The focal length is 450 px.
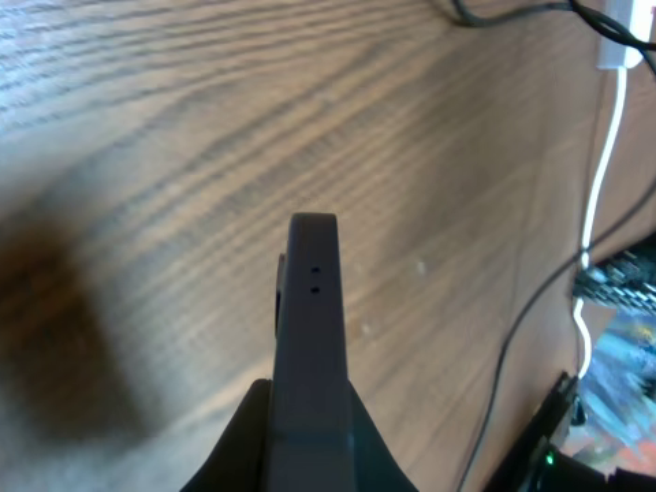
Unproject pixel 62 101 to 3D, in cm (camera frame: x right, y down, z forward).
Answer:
(-7.5, -4.1, 11.9)

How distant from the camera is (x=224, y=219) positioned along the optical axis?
0.169 m

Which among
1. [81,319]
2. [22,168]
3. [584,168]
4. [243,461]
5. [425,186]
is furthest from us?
[584,168]

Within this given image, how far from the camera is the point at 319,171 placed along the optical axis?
0.659 feet

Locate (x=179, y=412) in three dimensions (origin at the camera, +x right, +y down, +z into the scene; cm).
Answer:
(-6.0, 6.7, 17.5)

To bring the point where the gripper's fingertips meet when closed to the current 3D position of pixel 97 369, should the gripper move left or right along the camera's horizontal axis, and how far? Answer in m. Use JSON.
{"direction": "left", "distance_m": 0.069}

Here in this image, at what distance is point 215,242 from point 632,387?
3.766 ft

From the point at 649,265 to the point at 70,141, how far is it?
24.7 cm

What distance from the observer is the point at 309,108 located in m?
0.188

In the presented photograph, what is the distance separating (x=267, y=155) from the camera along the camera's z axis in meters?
0.177

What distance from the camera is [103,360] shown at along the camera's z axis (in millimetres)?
146

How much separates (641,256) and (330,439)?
20.9cm

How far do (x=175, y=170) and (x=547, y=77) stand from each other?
12.73 inches

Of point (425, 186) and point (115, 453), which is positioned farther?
point (425, 186)

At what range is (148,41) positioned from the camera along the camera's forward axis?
0.436 ft

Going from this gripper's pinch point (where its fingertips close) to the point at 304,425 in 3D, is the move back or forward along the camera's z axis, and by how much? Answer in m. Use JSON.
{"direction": "back", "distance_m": 0.028}

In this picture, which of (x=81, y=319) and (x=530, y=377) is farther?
(x=530, y=377)

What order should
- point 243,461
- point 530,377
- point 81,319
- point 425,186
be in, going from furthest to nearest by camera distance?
1. point 530,377
2. point 425,186
3. point 81,319
4. point 243,461

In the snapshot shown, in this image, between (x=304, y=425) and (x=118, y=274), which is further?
(x=118, y=274)

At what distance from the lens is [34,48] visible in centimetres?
11.1

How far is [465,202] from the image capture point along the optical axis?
0.310 m

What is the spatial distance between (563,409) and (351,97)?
552mm

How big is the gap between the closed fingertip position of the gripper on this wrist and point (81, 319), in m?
0.083

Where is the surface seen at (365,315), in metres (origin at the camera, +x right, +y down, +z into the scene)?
(0.021, 0.039, 0.255)

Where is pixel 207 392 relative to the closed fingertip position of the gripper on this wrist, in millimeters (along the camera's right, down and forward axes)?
(-42, 28, 88)

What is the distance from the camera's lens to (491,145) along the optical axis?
12.51 inches

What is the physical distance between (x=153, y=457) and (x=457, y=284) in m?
0.235
